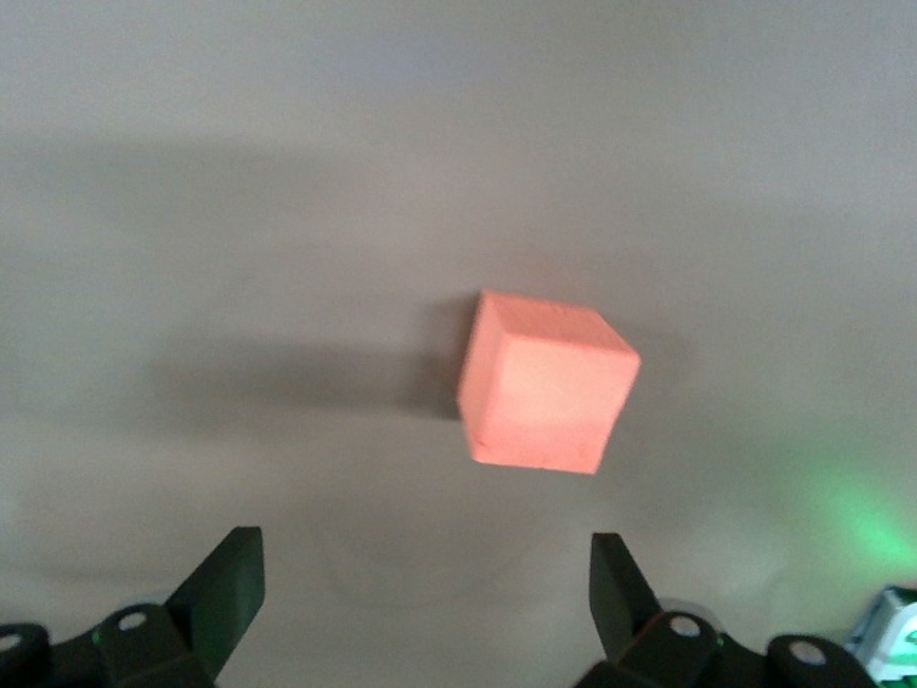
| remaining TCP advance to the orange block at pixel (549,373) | 2.8 inches |
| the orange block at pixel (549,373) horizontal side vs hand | Right |
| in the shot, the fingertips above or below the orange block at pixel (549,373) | Below |
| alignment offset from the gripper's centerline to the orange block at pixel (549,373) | 1.8 inches to the right, 1.8 inches up |
